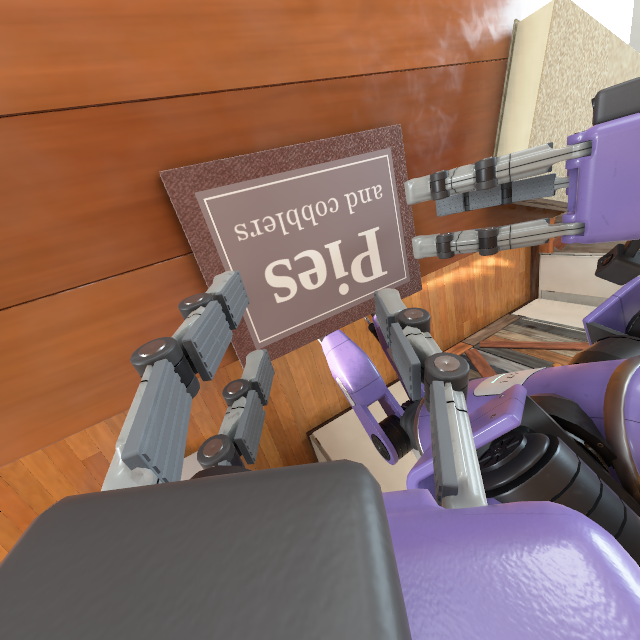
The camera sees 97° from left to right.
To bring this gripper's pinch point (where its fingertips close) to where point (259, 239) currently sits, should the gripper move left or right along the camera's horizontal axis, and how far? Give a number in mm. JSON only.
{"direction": "left", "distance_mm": 58}

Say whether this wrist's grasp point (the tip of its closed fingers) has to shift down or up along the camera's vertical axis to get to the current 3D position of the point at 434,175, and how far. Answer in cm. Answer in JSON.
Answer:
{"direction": "up", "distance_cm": 13.2}

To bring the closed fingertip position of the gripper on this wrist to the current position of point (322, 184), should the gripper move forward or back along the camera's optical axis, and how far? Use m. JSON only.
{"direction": "forward", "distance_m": 0.141}

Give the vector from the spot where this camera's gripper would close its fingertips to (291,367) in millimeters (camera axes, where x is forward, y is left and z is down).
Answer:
(1253, 140, 229)

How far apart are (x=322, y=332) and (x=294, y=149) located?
7.59 inches

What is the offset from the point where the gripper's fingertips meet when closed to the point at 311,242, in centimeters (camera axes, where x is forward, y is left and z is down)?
(15.0, 0.7, -9.0)

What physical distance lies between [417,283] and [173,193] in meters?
0.301

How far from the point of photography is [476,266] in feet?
6.061

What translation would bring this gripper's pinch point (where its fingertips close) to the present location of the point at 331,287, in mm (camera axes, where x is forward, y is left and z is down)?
(174, -15, -45)

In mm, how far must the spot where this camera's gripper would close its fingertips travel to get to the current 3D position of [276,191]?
185

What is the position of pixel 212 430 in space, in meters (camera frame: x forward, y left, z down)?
(1.299, 0.493, 0.507)

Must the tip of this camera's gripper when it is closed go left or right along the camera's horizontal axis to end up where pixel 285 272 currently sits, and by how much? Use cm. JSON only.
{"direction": "left", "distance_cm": 3.5}

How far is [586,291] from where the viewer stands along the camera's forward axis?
5.938 feet

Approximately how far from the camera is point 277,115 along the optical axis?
272mm

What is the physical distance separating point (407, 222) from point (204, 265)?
24.7 cm

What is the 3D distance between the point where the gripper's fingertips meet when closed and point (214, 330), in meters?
0.057

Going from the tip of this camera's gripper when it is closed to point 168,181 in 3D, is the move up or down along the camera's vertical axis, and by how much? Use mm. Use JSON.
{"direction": "up", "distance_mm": 123}

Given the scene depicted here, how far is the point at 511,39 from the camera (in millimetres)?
376

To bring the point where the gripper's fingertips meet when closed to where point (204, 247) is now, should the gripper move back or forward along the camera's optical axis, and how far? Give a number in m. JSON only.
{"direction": "forward", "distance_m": 0.106}

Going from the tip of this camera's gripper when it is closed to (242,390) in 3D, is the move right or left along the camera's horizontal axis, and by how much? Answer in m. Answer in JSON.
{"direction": "left", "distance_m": 0.039}
